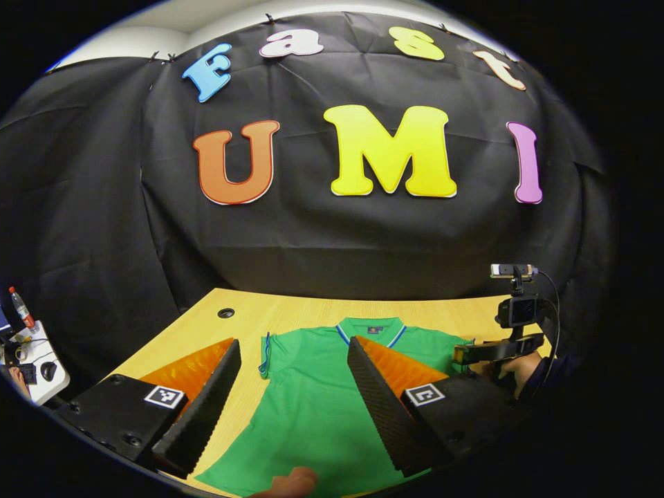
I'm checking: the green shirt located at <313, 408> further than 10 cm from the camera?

Yep

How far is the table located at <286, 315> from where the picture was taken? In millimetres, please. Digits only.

582

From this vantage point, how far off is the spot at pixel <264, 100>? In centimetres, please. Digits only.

52.6

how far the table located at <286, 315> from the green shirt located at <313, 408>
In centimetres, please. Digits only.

33.4

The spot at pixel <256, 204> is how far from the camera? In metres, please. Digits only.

0.619

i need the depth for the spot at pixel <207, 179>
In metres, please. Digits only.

0.606

